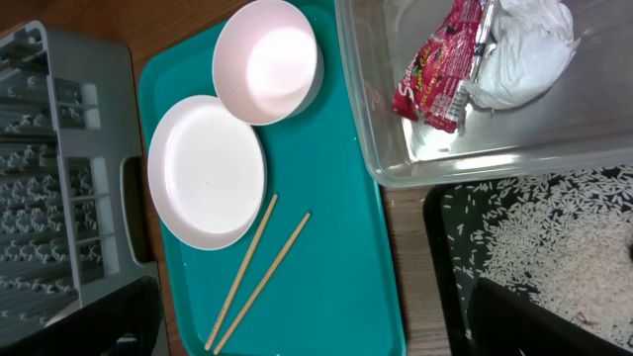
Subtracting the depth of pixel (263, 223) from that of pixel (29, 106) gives 122 millimetres.
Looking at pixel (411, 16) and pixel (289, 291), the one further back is pixel (289, 291).
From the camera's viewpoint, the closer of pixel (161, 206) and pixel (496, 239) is pixel (496, 239).
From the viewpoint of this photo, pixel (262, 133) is 368 millimetres away.
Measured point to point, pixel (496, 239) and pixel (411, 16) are 212 millimetres apart.
